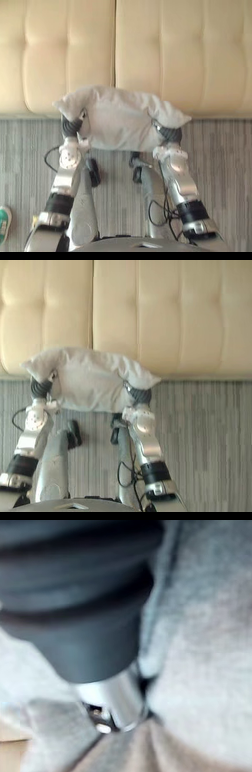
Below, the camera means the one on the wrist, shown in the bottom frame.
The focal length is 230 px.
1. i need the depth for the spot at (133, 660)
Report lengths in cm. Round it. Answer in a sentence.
The spot at (133, 660) has a depth from the camera of 8 cm.
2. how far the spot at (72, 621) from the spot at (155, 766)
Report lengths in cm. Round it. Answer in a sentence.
The segment joining the spot at (72, 621) and the spot at (155, 766) has a length of 6 cm.
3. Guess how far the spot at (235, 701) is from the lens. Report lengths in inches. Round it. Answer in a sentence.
Measured from the camera, the spot at (235, 701) is 3 in away.
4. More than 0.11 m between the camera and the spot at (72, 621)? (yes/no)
no
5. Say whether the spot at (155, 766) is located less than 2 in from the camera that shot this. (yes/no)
no
